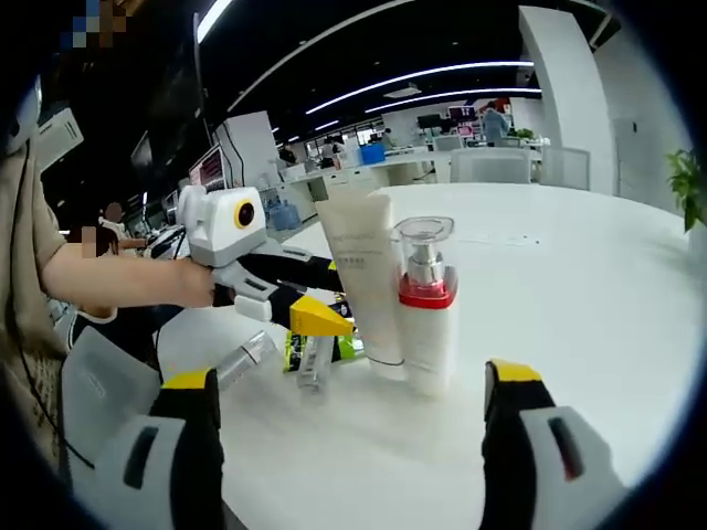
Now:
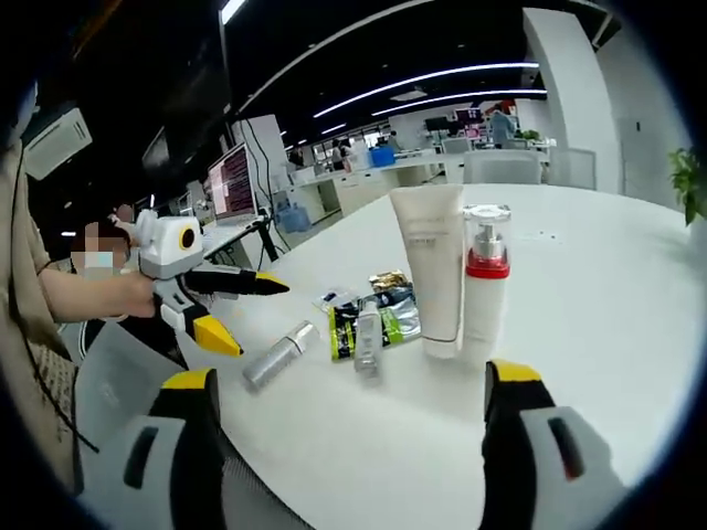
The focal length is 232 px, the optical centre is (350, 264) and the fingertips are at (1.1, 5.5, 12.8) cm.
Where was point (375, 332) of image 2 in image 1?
[322, 347]
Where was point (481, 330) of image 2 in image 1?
[424, 360]
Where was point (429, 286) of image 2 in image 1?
[363, 310]
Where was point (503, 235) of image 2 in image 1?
[443, 255]
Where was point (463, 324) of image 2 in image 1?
[405, 350]
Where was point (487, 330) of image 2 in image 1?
[431, 360]
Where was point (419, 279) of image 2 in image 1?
[353, 302]
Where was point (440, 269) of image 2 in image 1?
[373, 293]
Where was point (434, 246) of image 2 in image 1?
[365, 267]
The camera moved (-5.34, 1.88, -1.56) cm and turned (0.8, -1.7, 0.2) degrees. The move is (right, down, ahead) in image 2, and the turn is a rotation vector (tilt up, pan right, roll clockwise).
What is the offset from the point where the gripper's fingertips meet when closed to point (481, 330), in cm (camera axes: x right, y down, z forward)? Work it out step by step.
In image 1: (424, 360)
Lens distortion: too large to triangulate
Depth ≈ 17.7 cm
Right of the camera ≈ 11.6 cm
Down from the camera ≈ 5.9 cm
From the fingertips = (right, down, depth) - fingertips = (11.6, 5.9, 17.7) - (1.1, 5.5, 12.8) = (10.5, 0.4, 4.9) cm
Would closing now pinch that exact spot? no
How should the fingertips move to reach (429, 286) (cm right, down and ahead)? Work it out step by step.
In image 1: (363, 310)
Lens distortion: small
Without the rotation = (363, 310) rotated by (-0.8, 1.7, -0.2) degrees = (370, 313)
Shift in x = 370 - 429 = -59 px
Pixels from centre = 370 - 350 = 20 px
Depth = (focal length * move right - pixels from centre * move ahead) / shift = (232 * (-5.34) - 20 * (-1.56)) / (-59) = (-1238.88 - (-31.2)) / (-59) = -1207.68 / (-59) = 20.5 cm
Right of the camera ≈ 7.2 cm
Down from the camera ≈ 2.0 cm
From the fingertips = (right, down, depth) - fingertips = (7.2, 2.0, 20.5) - (1.1, 5.5, 12.8) = (6.1, -3.5, 7.7) cm
Would closing now pinch that exact spot? no
